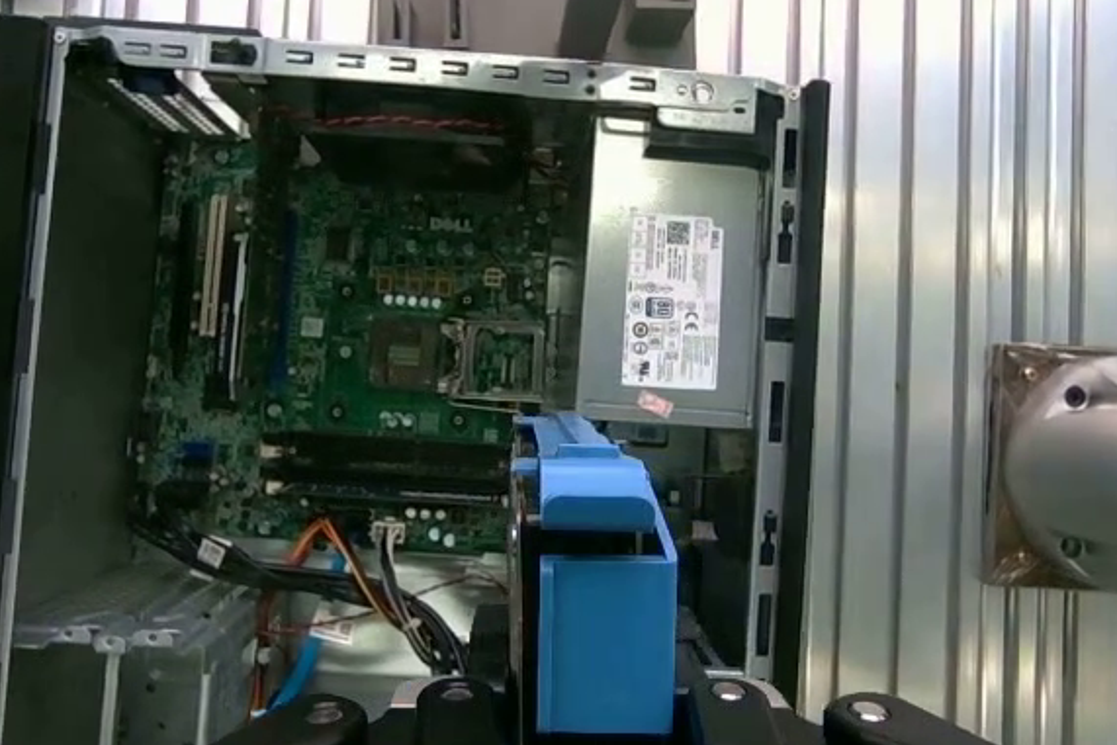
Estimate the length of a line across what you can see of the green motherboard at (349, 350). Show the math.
True size ≈ 24.5 cm
Edge pixels: (151, 331), (546, 369)
Size in the image = √((546 - 151)² + (369 - 331)²) = 397 px
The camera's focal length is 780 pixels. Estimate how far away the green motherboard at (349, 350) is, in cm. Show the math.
Distance = focal length · true size / size in the image = 780 · 24.5 / 397 = 48.1 cm
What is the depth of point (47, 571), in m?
0.361
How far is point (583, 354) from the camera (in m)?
0.345
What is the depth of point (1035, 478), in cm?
48.1
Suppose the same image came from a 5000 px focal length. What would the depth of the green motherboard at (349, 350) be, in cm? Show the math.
Distance = focal length · true size / size in the image = 5000 · 24.5 / 397 = 308.6 cm
